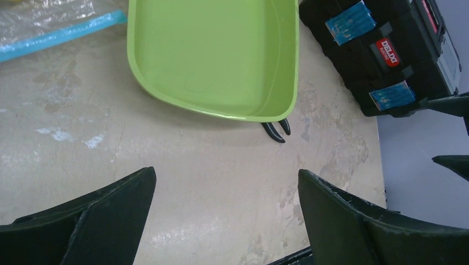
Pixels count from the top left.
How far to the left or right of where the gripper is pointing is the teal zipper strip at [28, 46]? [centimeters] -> left: 23
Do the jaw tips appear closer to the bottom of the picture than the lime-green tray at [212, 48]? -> Yes.
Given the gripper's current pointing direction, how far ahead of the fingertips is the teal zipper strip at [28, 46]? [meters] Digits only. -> 0.17
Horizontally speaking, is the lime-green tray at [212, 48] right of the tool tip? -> No.
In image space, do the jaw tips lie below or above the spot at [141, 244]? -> Above.
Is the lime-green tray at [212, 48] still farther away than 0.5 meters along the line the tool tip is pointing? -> No.
